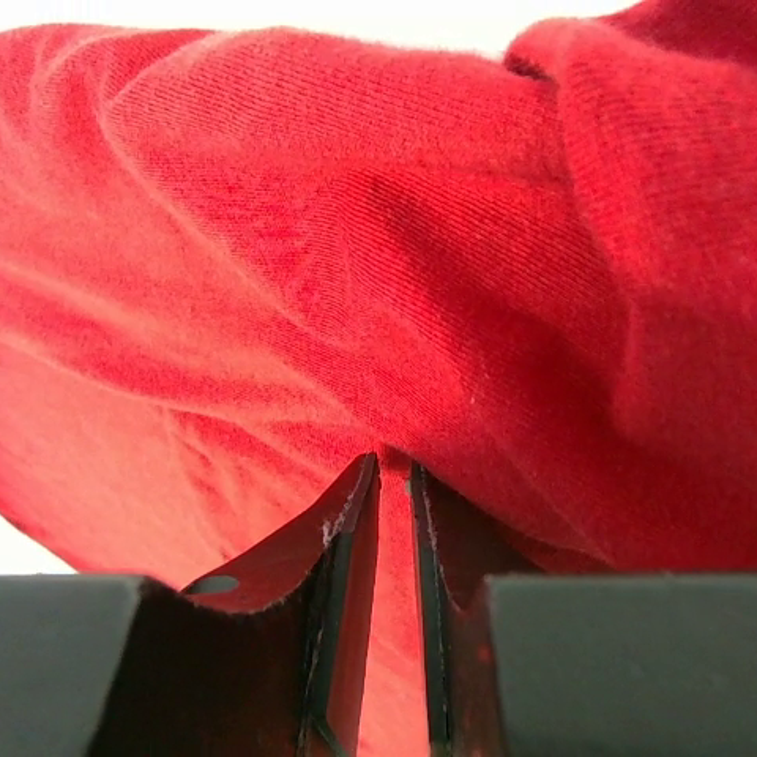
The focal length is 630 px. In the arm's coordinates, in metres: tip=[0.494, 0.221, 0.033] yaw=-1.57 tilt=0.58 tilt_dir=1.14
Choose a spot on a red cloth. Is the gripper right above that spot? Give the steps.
Red cloth: at (598, 275)
Spot straight below the gripper: (395, 463)
Error right in the picture ≈ 0.041 m
Error up in the picture ≈ 0.063 m
Picture right, in the arm's axes = (cos(yaw), sin(yaw)) = (cos(-1.57), sin(-1.57)) = (0.001, -1.000)
Picture up, in the arm's axes = (-sin(yaw), cos(yaw)) = (1.000, 0.001)
Move = error right × picture right + error up × picture up = 0.041 × (0.001, -1.000) + 0.063 × (1.000, 0.001) = (0.063, -0.041) m
New position = tip + move = (0.494, 0.221) + (0.063, -0.041) = (0.557, 0.180) m
Distance to move = √(0.063² + (-0.041)²) = 0.075 m
Lined up (within 0.02 m)? 0.075 ≥ 0.02, so no
